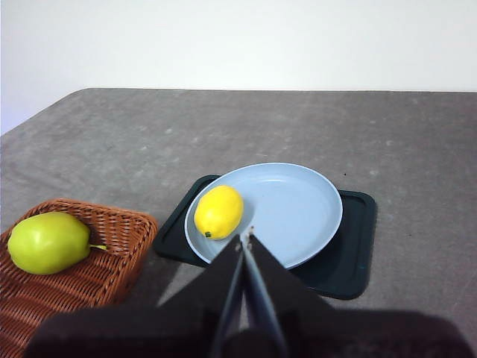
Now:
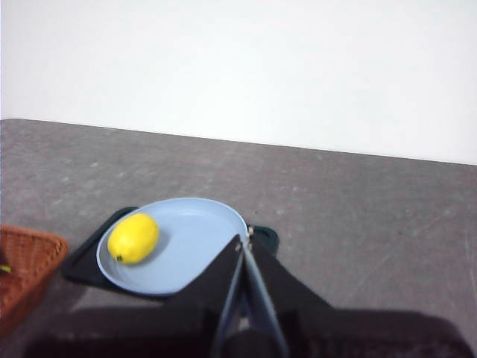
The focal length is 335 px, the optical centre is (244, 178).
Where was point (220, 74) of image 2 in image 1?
[290, 13]
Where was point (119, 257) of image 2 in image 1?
[207, 233]
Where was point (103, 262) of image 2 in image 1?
[192, 238]
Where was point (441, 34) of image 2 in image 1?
out of view
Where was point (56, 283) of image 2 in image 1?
[149, 259]
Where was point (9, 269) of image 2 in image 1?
[104, 247]
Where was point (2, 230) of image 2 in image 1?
[93, 209]
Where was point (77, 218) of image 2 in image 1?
[159, 190]
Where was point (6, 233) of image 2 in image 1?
[97, 212]
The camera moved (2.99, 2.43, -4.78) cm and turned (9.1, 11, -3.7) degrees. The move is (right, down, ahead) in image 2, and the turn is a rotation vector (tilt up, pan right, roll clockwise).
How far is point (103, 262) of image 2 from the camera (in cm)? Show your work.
Same point in image 1: (192, 238)
Lens distortion: small
With the camera's turn undone = (192, 238) rotated by (-9.1, -11, 3.7) degrees = (113, 294)
Parallax in y = 294 - 262 = 32 px
Pixels from centre = 294 - 178 = 116 px
Depth = (focal length * move down - pixels from centre * move ahead) / parallax = (335 * 2.43 - 116 * (-4.78)) / 32 = (814.05 - (-554.48)) / 32 = 1368.53 / 32 = 42.8 cm
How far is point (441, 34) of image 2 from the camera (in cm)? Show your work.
Same point in image 1: out of view, so can't triangulate
Depth: about 61.8 cm
